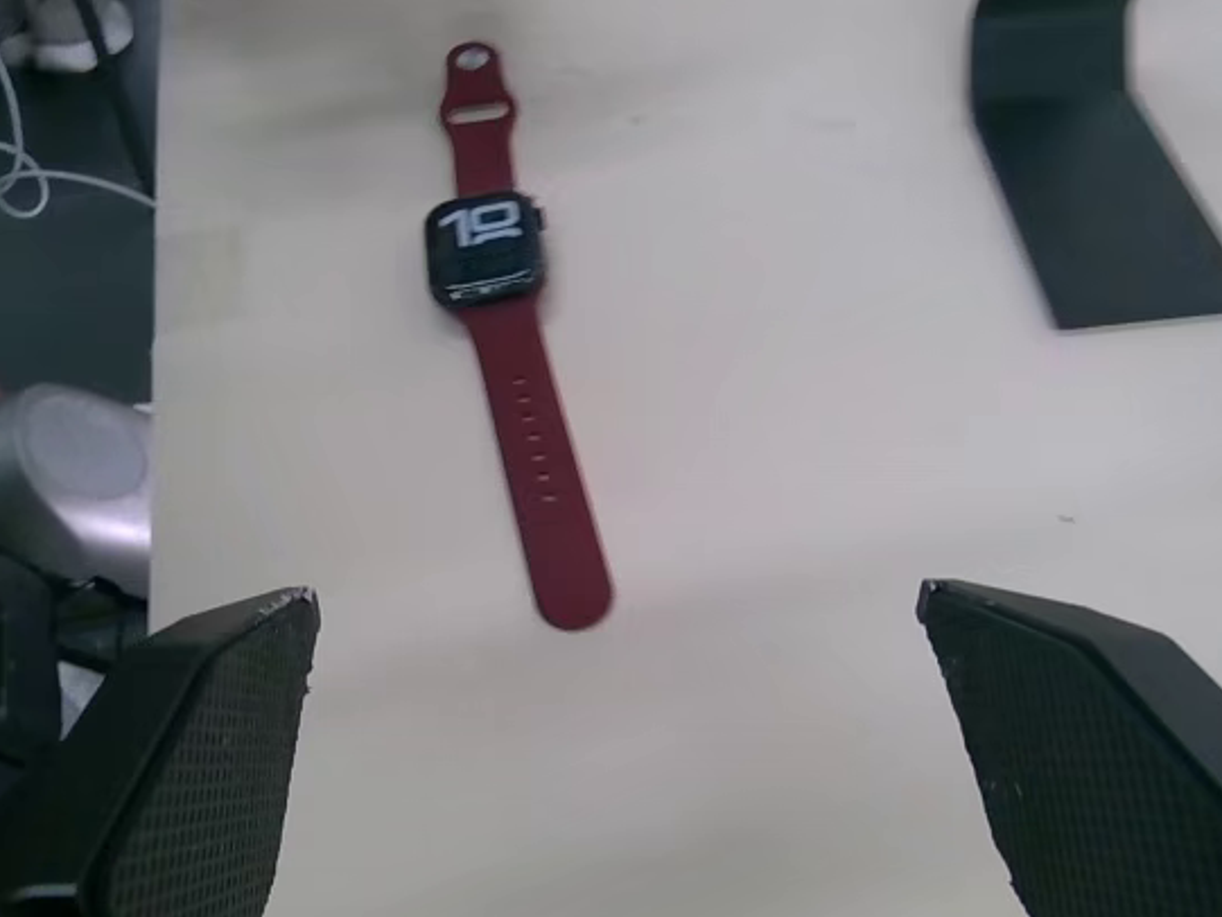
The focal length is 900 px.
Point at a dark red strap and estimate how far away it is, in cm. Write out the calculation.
Position in the image: (559, 540)
Opposite edges: (506, 473), (572, 456)
Span in the image = √((572 - 506)² + (473 - 456)²) = 68 px
True span ≈ 1.8 cm
Distance from the camera = focal length · true span / span in the image = 900 · 1.8 / 68 = 23.8 cm
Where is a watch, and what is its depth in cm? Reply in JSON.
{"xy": [482, 236], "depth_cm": 26.2}
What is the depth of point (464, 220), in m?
0.266
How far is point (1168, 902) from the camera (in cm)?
6.4
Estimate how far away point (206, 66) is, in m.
0.329
